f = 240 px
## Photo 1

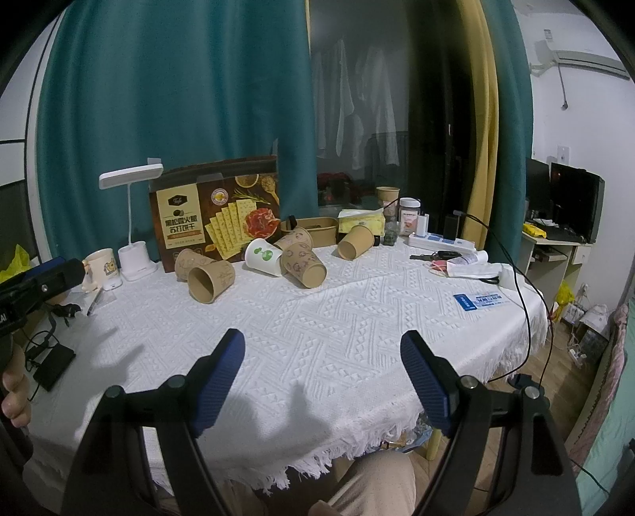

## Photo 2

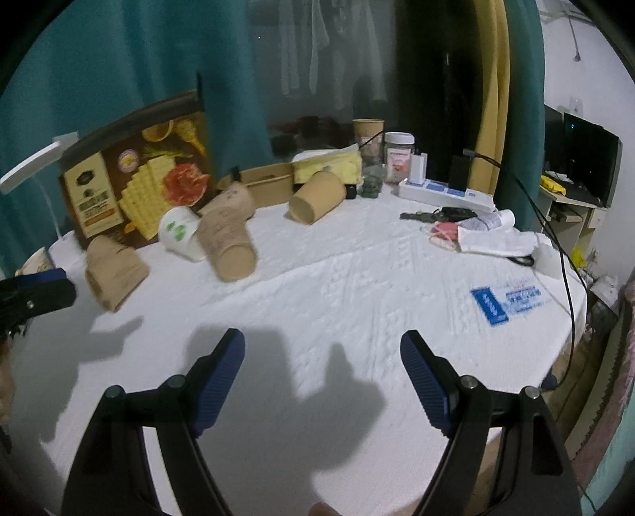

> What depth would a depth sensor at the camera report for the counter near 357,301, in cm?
Approximately 24.6 cm.
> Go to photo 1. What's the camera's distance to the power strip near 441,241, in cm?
Roughly 60.6 cm.
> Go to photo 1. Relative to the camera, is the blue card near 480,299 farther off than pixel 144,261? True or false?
false
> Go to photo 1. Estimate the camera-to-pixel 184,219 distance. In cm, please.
51.9 cm or so.
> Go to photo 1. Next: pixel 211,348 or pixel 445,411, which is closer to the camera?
The closer one is pixel 445,411.
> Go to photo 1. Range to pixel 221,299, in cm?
Looks like 44.2 cm.
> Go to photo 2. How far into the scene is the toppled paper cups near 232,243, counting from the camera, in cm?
Estimated at 26.1 cm.
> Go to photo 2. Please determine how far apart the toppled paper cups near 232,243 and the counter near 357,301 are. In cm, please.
Estimated: 15.1 cm.
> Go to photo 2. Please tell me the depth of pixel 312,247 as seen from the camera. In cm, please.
33.2 cm, roughly.
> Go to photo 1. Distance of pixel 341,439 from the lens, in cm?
Pixel 341,439 sits about 21.6 cm away.
